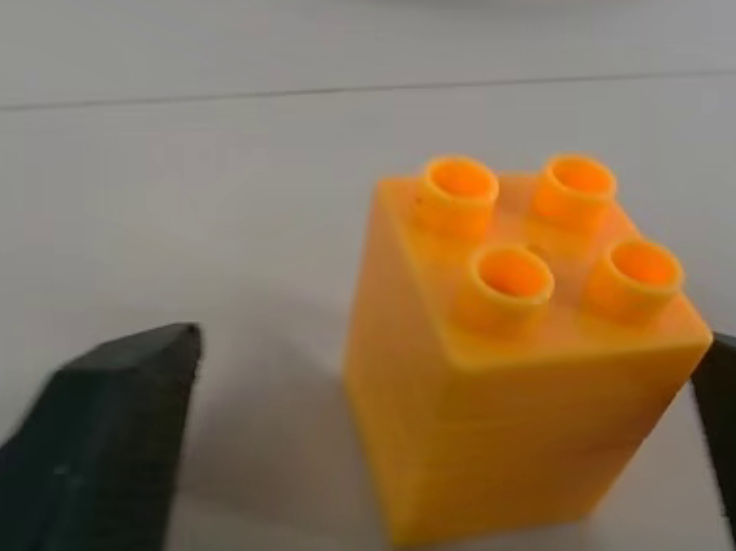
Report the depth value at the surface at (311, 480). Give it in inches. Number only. 4.2
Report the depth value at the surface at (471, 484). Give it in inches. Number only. 3.7
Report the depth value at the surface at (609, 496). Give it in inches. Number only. 4.3
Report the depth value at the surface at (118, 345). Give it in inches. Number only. 3.6
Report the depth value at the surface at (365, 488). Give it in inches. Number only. 4.2
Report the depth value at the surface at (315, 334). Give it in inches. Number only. 4.9
